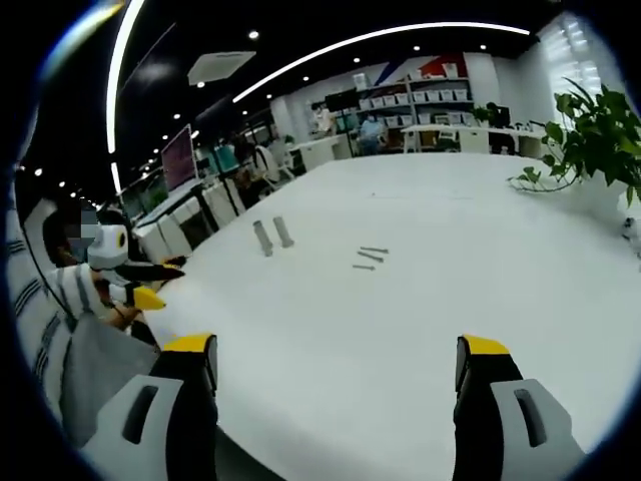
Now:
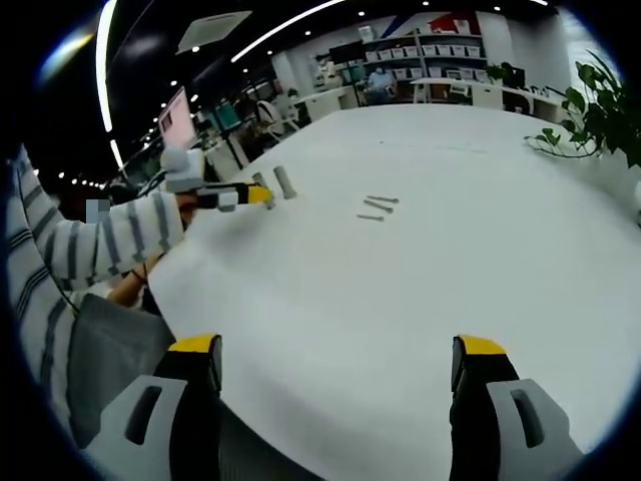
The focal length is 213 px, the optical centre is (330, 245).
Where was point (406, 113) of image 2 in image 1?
[396, 164]
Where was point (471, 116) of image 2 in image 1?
[458, 163]
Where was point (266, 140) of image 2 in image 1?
[262, 187]
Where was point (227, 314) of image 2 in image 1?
[226, 350]
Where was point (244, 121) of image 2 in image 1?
[242, 165]
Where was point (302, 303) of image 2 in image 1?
[300, 343]
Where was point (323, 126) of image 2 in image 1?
[317, 177]
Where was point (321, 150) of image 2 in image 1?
[316, 201]
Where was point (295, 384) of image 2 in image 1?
[294, 415]
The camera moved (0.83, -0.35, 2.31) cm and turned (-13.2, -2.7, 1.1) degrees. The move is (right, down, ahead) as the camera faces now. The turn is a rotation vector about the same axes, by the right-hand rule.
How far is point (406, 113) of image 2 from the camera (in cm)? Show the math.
In image 1: (396, 164)
Lens distortion: too large to triangulate
Estimated depth ≈ 67.3 cm
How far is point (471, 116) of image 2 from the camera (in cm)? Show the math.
In image 1: (458, 163)
Lens distortion: too large to triangulate
Estimated depth ≈ 53.3 cm
